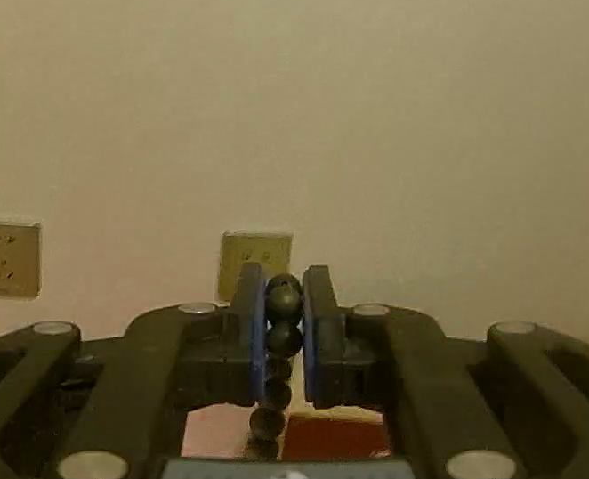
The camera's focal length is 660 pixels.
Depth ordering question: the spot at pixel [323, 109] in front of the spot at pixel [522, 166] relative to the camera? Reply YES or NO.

YES.

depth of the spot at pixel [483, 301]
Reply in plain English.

By my estimate, the spot at pixel [483, 301] is 94.5 cm from the camera.

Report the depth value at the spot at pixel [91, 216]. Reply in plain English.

The spot at pixel [91, 216] sits 72.1 cm from the camera.

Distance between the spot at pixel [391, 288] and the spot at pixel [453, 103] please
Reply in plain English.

From the spot at pixel [391, 288] to the spot at pixel [453, 103] it is 25.6 cm.

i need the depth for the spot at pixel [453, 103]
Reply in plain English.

The spot at pixel [453, 103] is at a depth of 82.6 cm.

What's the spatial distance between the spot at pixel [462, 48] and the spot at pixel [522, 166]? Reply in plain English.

The distance of the spot at pixel [462, 48] from the spot at pixel [522, 166] is about 20.0 cm.

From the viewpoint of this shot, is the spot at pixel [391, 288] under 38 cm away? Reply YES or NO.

NO.

